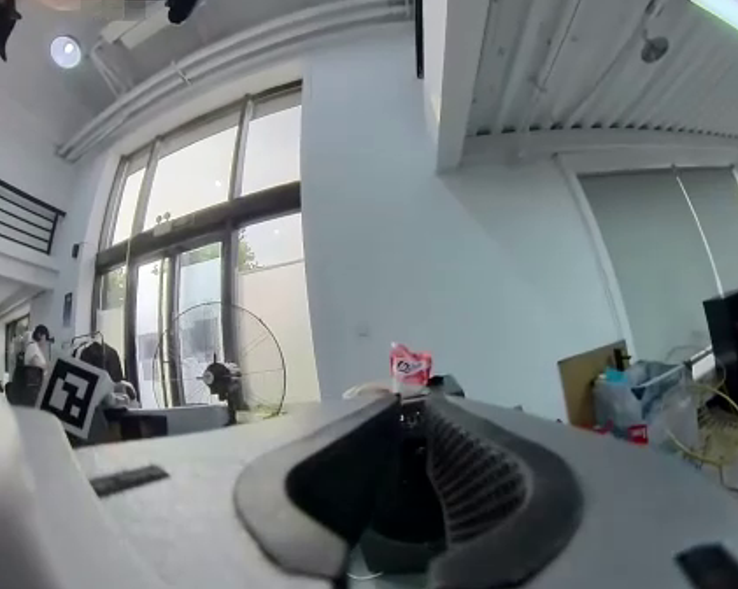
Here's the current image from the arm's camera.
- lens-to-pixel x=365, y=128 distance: 2.17 m.
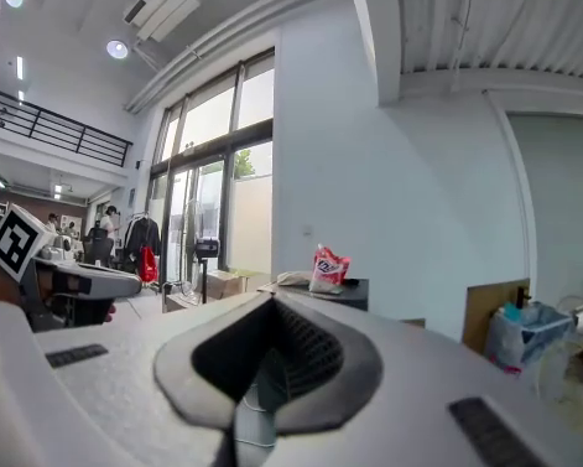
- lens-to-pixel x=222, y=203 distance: 2.56 m.
